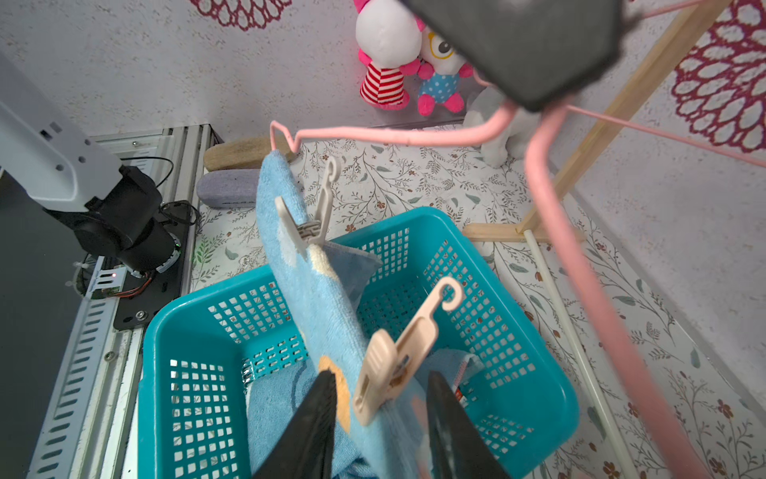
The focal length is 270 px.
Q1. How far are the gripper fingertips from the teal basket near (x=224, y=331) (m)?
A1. around 0.295 m

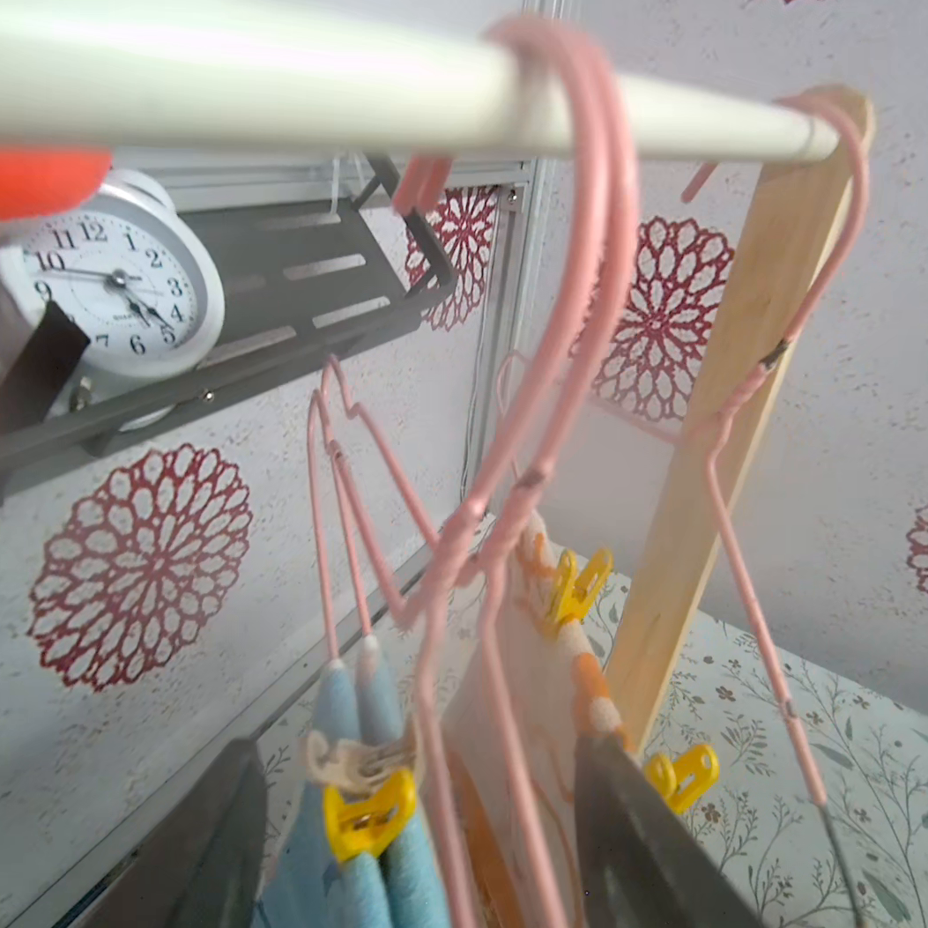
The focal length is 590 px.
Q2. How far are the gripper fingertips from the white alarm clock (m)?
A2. around 0.219 m

